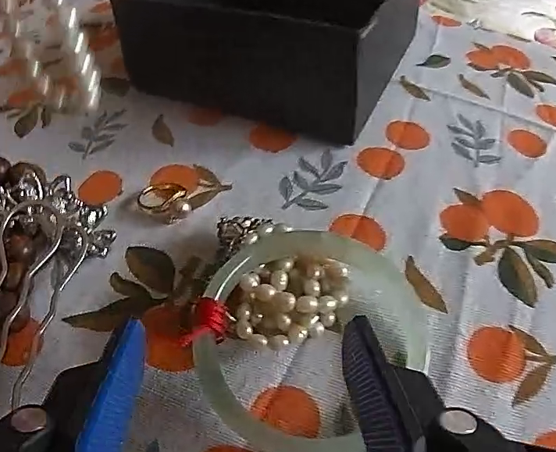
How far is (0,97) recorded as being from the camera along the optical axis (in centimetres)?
25.4

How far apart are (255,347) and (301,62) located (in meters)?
0.111

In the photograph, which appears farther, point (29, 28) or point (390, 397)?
point (29, 28)

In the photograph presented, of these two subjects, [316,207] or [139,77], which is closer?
[316,207]

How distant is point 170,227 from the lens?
0.183m

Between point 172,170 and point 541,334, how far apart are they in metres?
0.161

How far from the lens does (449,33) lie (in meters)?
0.282

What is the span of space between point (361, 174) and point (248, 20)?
0.257 ft

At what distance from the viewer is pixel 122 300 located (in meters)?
0.161

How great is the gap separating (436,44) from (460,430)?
10.14 inches

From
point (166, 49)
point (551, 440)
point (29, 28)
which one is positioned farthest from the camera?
point (29, 28)

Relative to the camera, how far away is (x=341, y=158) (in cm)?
20.6

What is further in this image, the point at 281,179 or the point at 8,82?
the point at 8,82

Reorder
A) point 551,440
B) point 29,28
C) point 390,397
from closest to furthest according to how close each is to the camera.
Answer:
point 390,397
point 551,440
point 29,28

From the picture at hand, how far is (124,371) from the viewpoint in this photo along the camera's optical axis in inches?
3.71

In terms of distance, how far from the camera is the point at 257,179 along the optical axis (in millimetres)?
199

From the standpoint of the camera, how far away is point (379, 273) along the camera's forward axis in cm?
16.4

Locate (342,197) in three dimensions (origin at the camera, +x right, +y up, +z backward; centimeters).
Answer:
(2.6, 1.1, -19.1)

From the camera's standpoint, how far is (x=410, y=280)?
0.165 m

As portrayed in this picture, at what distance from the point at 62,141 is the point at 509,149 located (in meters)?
0.218

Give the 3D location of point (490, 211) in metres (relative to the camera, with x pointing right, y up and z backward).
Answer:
(0.087, 0.005, -0.185)

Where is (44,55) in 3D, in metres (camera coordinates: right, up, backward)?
(-0.157, 0.116, -0.284)

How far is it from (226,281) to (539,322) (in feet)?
0.361
